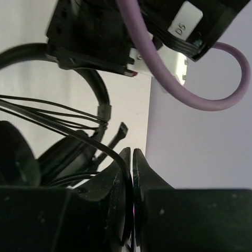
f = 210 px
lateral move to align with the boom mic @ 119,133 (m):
left: 0.02
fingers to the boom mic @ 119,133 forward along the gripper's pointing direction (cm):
8
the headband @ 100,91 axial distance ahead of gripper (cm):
15
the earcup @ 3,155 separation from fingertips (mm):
144
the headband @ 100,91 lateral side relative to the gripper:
left
